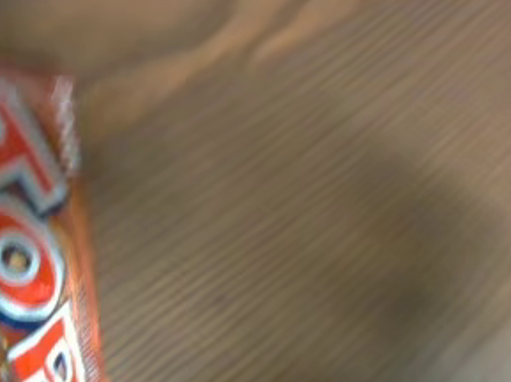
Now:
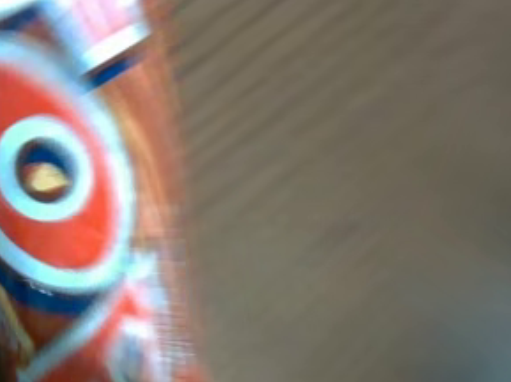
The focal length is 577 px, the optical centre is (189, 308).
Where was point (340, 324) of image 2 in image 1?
[207, 367]
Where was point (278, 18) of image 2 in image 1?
[158, 181]
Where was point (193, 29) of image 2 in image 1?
[103, 189]
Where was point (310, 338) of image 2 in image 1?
[185, 375]
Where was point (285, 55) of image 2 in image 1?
[163, 201]
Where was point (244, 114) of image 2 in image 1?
[136, 235]
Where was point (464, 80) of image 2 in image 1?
[296, 211]
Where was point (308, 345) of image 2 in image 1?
[183, 380]
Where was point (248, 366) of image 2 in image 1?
out of view
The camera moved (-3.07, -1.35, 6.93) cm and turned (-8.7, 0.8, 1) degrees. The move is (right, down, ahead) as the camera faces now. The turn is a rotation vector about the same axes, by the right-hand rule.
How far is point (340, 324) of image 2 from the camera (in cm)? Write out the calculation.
Match in image 1: (207, 367)
Lens distortion: small
Corrected for the turn = (207, 367) rotated by (8.7, -0.8, -1) degrees = (199, 279)
Disparity in x = 199 − 340 = -141 px
Pixels from centre = 199 − 189 = 10 px
Depth = (focal length × move right − pixels from centre × move ahead) ÷ disparity = (577 × (-3.07) − 10 × 6.93) ÷ (-141) = (-1771.39 − 69.3) ÷ (-141) = -1840.69 ÷ (-141) = 13.1 cm
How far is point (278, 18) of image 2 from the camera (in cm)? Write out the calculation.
Match in image 1: (158, 181)
Lens distortion: small
Corrected for the turn = (158, 181) rotated by (8.7, -0.8, -1) degrees = (145, 86)
Disparity in x = 145 − 278 = -133 px
Pixels from centre = 145 − 189 = -44 px
Depth = (focal length × move right − pixels from centre × move ahead) ÷ disparity = (577 × (-3.07) − (-44) × 6.93) ÷ (-133) = (-1771.39 − (-304.92)) ÷ (-133) = -1466.47 ÷ (-133) = 11.0 cm
